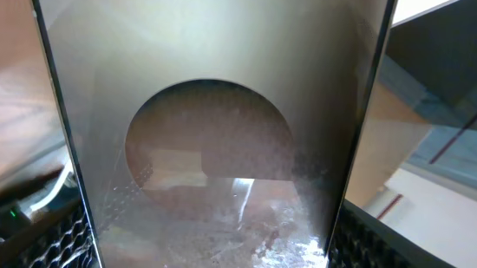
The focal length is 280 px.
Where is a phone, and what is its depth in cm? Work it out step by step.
Location: (214, 51)
Edges: (60, 111), (363, 111)
Size in pixels = 363 − 60 = 303 px
Actual size ≈ 7.8 cm
Distance = focal length × actual size ÷ size in pixels = 280 × 7.8 ÷ 303 = 7.2 cm
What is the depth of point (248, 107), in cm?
7.3
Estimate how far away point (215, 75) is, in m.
0.070
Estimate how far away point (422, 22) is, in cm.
67.2
